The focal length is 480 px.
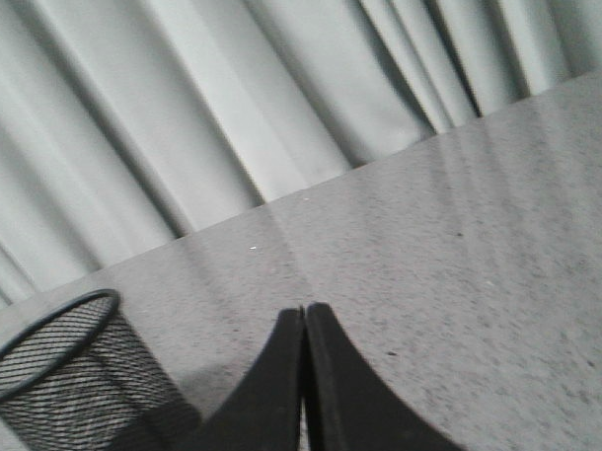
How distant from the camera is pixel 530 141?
0.45 metres

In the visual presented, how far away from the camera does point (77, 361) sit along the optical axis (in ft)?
0.80

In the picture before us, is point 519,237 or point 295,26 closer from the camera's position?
point 519,237

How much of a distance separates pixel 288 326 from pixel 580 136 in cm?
40.2

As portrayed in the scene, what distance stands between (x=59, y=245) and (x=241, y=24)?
451 mm

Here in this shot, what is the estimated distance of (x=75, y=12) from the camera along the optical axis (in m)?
0.60

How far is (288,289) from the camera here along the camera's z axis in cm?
41.3

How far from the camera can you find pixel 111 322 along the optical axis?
262mm

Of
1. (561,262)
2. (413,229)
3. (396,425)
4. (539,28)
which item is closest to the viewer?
(396,425)

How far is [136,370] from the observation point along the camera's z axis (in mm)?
272

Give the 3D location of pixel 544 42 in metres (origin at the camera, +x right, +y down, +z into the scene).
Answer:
(0.282, -0.212, 0.556)

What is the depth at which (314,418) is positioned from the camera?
0.301 ft

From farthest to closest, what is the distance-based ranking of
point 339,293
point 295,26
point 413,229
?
1. point 295,26
2. point 413,229
3. point 339,293

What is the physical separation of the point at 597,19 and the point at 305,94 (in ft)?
1.14

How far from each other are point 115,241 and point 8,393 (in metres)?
0.55

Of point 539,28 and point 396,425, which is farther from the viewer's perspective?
point 539,28

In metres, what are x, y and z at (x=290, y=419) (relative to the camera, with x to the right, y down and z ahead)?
(-0.001, 0.027, 0.070)

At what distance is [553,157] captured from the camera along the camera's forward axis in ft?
1.31

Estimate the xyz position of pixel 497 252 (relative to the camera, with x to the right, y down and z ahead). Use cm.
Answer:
(13.0, 1.7, 31.9)

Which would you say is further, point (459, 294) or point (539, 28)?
point (539, 28)

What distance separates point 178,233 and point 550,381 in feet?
2.00

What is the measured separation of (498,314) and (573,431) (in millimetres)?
82

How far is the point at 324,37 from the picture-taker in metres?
0.60
